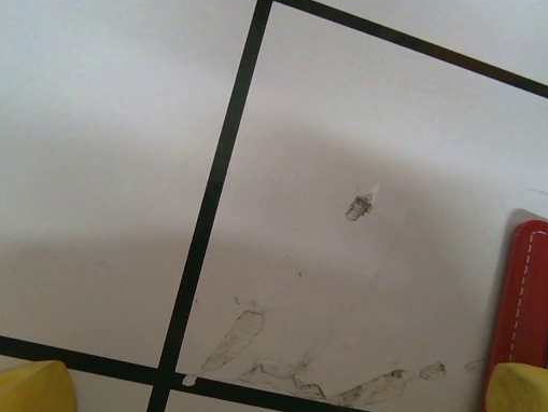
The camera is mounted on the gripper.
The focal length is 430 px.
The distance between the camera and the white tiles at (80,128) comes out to 10 centimetres.
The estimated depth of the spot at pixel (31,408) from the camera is 8 centimetres.
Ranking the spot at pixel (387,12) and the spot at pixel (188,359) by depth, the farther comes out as the spot at pixel (387,12).
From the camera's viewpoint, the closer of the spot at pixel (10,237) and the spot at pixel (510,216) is the spot at pixel (10,237).
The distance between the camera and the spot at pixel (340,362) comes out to 10 centimetres.
